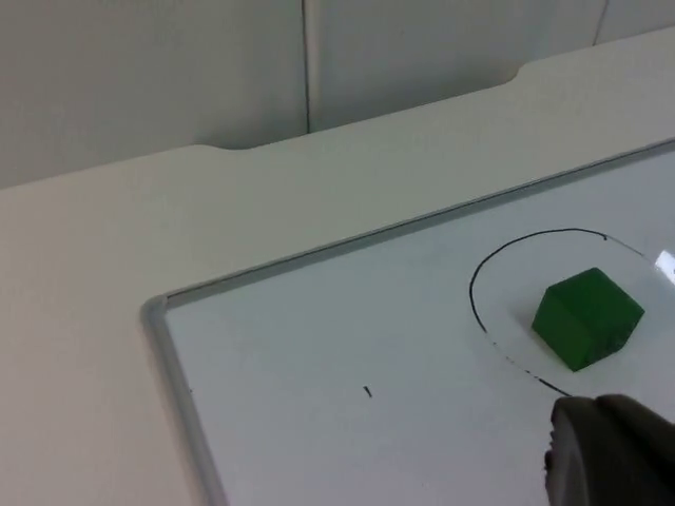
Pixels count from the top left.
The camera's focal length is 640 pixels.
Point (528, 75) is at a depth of 80cm.
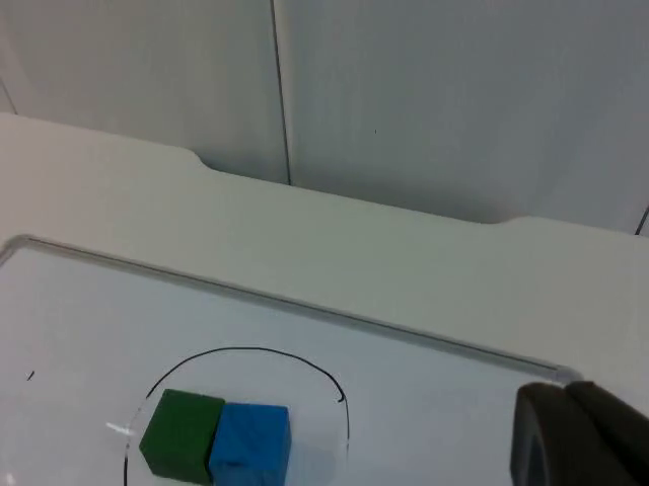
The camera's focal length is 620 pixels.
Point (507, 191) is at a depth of 68cm.
